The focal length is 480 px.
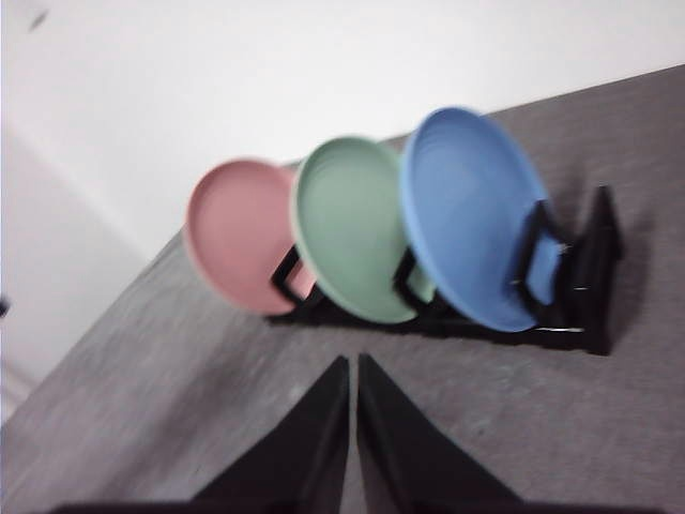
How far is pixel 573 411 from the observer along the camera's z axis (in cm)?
36.3

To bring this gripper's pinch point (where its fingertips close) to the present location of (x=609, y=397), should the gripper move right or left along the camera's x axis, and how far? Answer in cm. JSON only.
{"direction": "right", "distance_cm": 19.0}

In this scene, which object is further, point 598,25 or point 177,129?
point 177,129

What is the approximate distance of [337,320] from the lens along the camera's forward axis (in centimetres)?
55.7

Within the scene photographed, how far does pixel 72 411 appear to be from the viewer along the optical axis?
71.0 centimetres

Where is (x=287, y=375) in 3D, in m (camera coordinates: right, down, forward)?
(-0.072, 0.135, 0.544)

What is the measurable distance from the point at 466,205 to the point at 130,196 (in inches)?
50.41

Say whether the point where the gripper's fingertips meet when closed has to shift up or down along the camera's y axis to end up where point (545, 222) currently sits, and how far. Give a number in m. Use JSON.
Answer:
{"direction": "up", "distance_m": 0.059}

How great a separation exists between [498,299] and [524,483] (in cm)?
14.2

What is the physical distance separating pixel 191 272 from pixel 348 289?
1.650 feet

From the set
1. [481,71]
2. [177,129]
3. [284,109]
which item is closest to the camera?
[481,71]

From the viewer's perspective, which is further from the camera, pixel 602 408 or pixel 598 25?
pixel 598 25

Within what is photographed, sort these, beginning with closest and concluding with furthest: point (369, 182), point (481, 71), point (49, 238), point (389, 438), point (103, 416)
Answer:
1. point (389, 438)
2. point (369, 182)
3. point (103, 416)
4. point (481, 71)
5. point (49, 238)

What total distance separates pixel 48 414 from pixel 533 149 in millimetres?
801

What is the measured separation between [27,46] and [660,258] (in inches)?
52.09

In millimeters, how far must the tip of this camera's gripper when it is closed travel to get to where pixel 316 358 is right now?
430

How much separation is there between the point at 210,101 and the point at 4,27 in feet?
1.769

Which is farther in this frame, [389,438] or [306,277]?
[306,277]

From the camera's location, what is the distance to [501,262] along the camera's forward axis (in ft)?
1.428

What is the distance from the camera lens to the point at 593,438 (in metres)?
0.343

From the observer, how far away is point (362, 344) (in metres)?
0.524

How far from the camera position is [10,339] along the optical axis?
4.471ft

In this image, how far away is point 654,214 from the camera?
18.10 inches

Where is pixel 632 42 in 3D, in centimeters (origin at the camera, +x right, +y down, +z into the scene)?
(35.8, -27.2, 61.6)

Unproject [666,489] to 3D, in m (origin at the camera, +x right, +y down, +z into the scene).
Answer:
(0.196, 0.146, 0.299)

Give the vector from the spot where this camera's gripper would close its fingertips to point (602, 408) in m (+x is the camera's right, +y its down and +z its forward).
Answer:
(0.182, 0.082, 0.231)

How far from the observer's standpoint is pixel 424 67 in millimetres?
759
